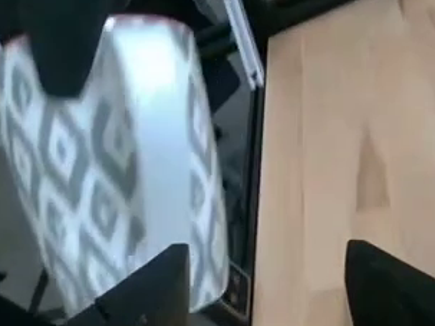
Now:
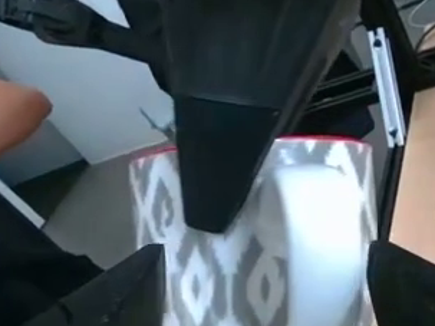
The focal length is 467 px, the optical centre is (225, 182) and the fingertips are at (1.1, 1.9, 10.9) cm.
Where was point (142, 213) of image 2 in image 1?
[3, 103]
